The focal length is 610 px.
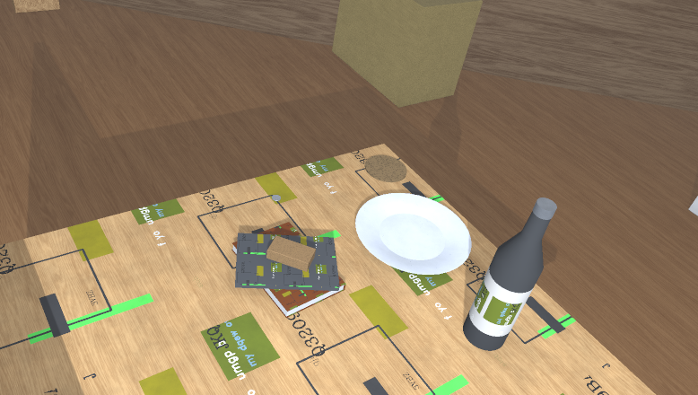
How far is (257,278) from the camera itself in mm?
1039

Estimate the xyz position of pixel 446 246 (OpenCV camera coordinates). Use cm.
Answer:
(19.6, 9.9, 122.0)

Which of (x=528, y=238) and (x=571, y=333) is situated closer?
(x=528, y=238)

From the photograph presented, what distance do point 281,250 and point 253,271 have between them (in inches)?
2.43

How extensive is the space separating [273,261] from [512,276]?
413 mm

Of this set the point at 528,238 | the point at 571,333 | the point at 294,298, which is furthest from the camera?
the point at 571,333

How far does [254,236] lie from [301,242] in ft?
0.29

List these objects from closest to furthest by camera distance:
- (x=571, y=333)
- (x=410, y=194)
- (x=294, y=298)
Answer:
(x=294, y=298)
(x=571, y=333)
(x=410, y=194)

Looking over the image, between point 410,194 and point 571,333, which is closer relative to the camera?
point 571,333

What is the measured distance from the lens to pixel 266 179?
129.8 cm

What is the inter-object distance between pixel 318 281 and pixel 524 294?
0.34 m

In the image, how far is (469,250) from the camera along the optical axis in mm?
1204

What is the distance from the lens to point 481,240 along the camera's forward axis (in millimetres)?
1261

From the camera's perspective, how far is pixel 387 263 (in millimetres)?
1136

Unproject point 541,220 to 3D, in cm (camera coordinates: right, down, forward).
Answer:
(28.0, 3.3, 88.2)

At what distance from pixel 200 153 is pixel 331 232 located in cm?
173.9

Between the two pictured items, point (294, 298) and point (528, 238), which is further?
point (294, 298)

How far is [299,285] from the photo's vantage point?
1045 millimetres

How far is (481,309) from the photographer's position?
1.00 m

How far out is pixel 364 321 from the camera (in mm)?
1043

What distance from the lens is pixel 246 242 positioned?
110.1 centimetres

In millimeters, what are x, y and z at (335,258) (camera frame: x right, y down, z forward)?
(-26, 113, 1106)

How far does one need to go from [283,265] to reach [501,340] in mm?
398
